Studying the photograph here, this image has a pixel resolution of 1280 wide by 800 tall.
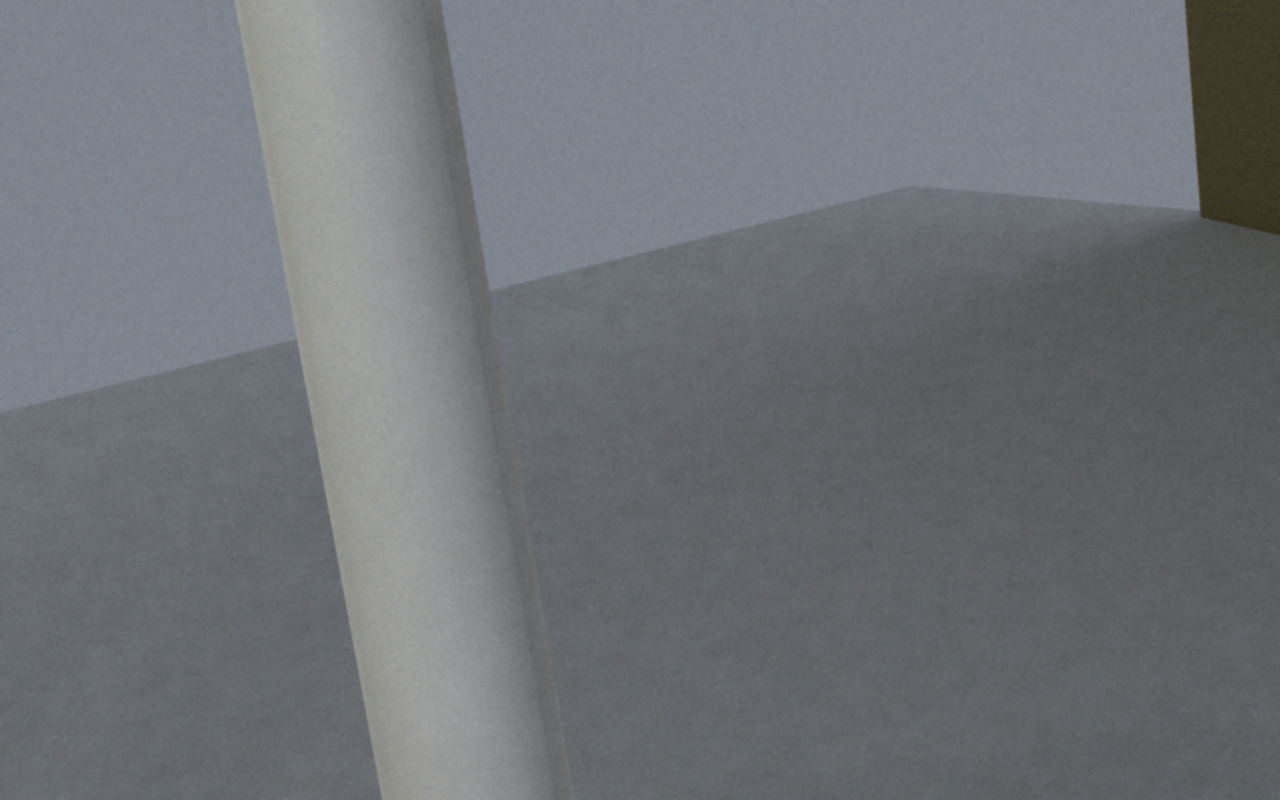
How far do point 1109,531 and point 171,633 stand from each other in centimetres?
142.5

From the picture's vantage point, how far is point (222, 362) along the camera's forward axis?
5800mm

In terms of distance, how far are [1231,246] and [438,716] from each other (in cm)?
532.9

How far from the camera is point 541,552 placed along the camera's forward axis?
4.02m

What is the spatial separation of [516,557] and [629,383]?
457.0cm

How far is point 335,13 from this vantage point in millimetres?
484

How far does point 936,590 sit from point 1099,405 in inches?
38.90

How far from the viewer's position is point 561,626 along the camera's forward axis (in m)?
3.65

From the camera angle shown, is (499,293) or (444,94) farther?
(499,293)

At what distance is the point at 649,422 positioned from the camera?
4.76 meters

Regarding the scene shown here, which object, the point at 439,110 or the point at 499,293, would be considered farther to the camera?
the point at 499,293

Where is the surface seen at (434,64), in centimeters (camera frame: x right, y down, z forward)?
(-4.0, -6.6, 49.7)

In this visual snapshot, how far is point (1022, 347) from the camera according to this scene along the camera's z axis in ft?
16.29

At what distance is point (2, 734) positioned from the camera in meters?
3.50

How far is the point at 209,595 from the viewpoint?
4.02m

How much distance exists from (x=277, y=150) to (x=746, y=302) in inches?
206.08

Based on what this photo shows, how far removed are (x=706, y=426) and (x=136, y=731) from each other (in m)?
1.52

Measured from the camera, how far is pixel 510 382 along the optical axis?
5.23 m

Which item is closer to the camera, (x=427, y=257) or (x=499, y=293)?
(x=427, y=257)

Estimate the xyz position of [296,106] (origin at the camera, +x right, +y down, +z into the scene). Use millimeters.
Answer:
(-67, -57, 491)

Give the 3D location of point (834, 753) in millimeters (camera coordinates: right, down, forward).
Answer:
(235, 428, 3057)
